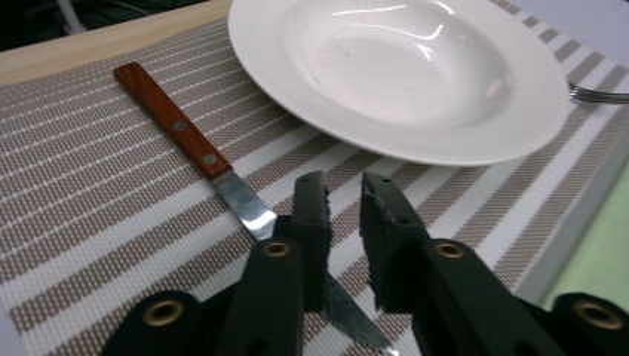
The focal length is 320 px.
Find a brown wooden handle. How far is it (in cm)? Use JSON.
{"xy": [132, 76], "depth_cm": 18.3}
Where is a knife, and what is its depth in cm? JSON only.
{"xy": [343, 315], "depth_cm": 13.2}
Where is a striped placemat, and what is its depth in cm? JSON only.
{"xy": [120, 232], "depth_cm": 13.8}
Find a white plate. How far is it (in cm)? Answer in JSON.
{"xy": [425, 77], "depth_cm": 22.4}
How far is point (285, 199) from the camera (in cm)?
15.9
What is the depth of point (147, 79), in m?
0.184
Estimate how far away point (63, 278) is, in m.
0.125
